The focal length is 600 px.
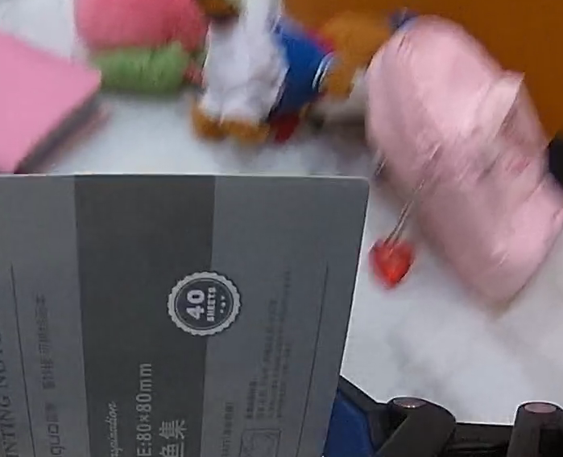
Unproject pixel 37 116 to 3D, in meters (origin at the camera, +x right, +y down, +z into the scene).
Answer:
(-0.107, -0.051, 0.248)

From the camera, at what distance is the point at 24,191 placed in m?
0.094

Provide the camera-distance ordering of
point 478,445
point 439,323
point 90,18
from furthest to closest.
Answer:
point 90,18 → point 439,323 → point 478,445

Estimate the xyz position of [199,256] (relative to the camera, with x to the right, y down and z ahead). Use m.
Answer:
(-0.014, 0.005, 0.104)

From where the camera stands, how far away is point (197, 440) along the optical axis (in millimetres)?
116

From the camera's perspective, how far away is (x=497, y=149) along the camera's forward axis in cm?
24.2

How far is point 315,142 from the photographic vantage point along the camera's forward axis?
314 mm

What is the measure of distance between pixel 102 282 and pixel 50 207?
1.6 centimetres

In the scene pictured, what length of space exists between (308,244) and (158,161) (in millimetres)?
186

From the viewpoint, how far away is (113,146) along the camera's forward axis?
0.279 m

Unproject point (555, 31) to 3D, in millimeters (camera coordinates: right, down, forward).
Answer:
(149, -101, 283)

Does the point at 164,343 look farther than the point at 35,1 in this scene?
No

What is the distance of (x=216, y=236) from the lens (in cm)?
10.4

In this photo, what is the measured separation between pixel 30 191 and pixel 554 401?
0.793 ft

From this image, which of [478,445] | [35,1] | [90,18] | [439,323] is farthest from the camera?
[35,1]

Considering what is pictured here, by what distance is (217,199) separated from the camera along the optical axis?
0.334 feet

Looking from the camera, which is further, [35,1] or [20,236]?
[35,1]

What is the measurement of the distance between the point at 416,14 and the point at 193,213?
0.909ft

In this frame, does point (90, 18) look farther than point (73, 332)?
Yes

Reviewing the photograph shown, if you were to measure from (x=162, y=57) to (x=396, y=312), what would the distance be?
164mm

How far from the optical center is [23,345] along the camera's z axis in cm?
10.2

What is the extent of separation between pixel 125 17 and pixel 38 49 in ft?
0.157

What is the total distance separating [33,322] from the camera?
0.331ft
